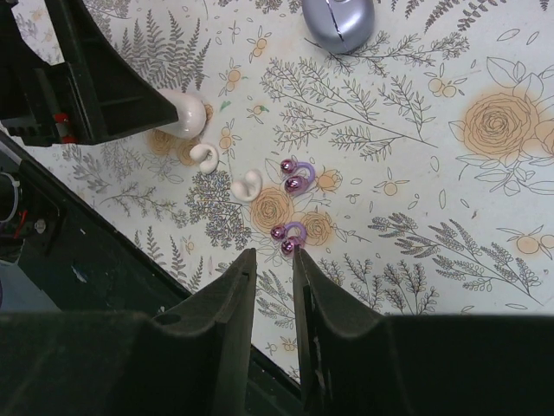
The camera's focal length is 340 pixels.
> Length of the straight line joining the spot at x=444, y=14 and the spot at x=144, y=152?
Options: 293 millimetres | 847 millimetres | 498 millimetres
293 millimetres
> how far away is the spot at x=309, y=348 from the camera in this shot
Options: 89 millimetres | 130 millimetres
89 millimetres
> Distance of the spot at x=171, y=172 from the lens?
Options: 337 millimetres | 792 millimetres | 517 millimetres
337 millimetres
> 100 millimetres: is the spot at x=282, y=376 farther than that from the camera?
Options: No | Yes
Yes
